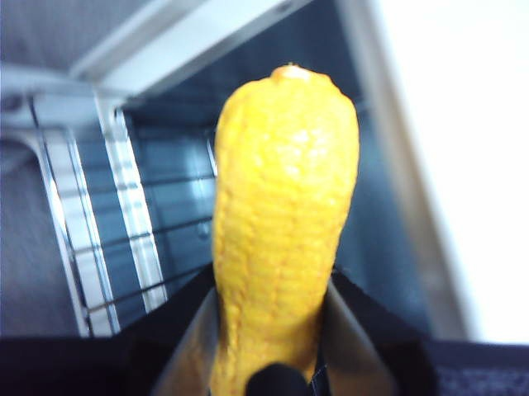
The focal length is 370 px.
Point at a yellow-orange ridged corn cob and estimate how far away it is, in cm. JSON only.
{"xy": [287, 140], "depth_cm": 7.8}
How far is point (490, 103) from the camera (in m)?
0.127
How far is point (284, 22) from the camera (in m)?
0.163
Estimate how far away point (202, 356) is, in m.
0.083
